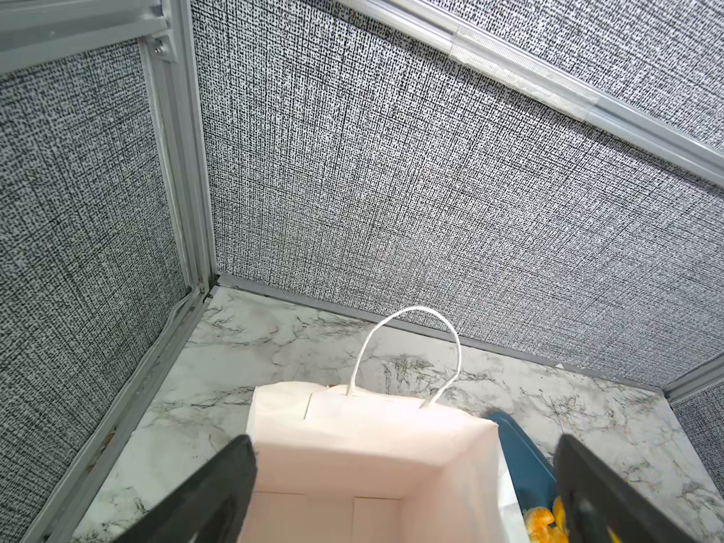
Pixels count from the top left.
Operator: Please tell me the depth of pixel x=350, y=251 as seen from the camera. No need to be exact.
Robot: approx. 0.57m
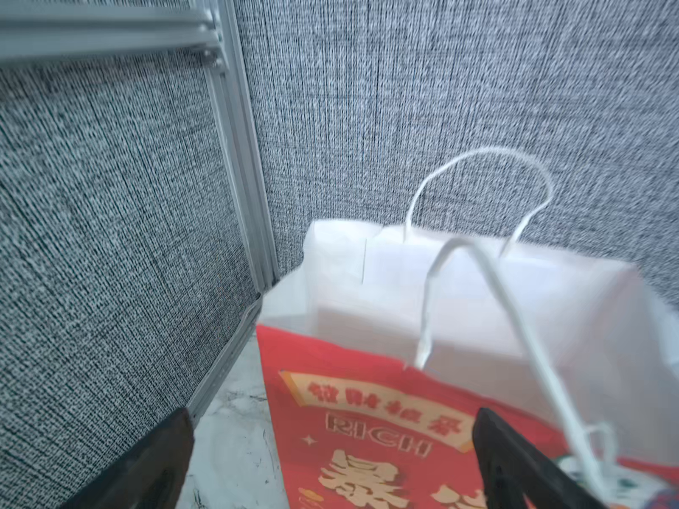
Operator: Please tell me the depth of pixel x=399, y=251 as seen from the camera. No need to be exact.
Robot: approx. 0.22m
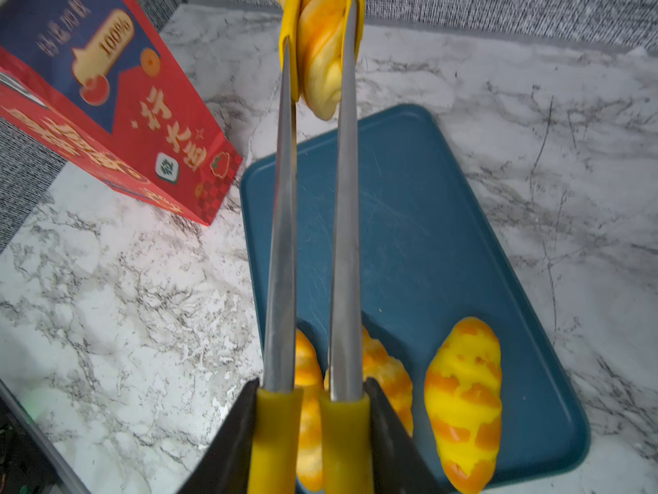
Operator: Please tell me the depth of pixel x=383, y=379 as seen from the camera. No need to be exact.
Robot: approx. 0.25m
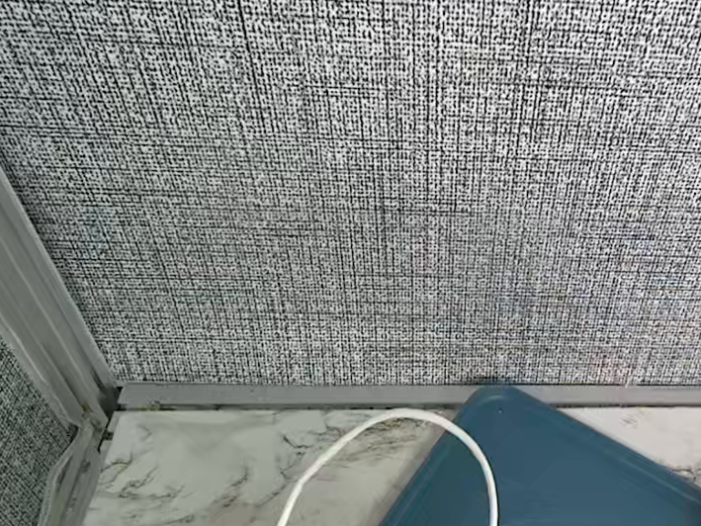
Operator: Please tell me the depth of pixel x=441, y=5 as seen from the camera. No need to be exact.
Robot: approx. 0.42m
